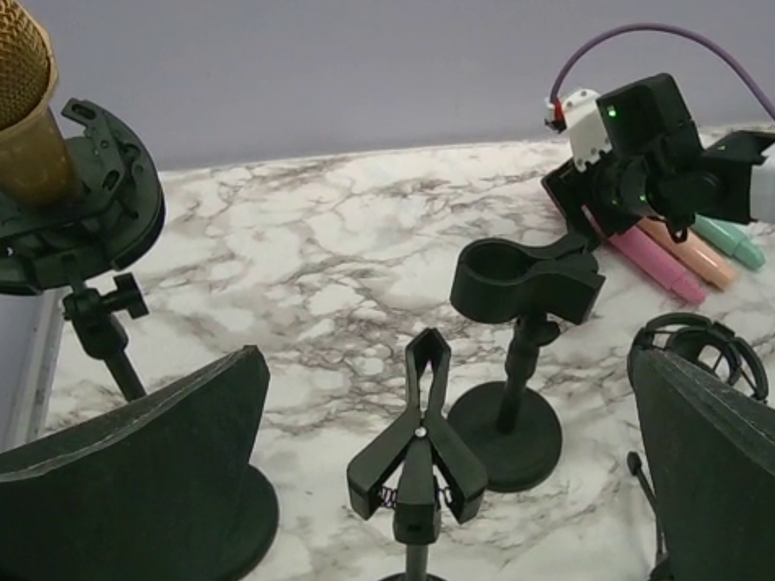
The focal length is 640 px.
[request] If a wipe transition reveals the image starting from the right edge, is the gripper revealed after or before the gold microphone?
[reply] before
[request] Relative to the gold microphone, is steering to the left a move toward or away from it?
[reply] toward
